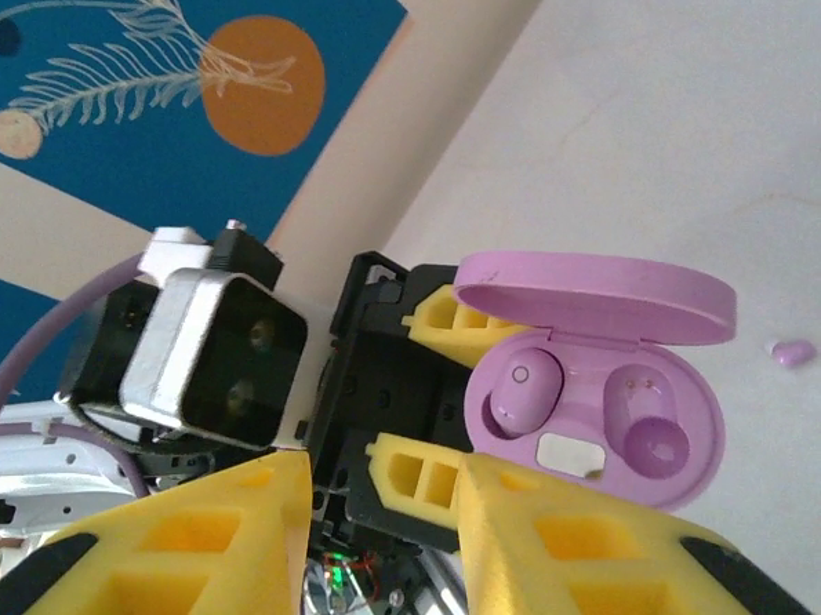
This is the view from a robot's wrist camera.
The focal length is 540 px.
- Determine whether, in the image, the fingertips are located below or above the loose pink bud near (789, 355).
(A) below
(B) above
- (A)
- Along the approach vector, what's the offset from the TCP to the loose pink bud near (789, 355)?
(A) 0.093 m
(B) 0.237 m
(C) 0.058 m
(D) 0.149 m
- (B)
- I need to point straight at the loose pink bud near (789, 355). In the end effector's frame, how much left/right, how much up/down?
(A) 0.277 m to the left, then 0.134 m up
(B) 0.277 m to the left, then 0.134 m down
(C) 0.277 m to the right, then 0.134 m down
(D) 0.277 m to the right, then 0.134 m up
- (C)
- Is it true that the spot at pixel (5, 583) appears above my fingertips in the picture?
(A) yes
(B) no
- (B)
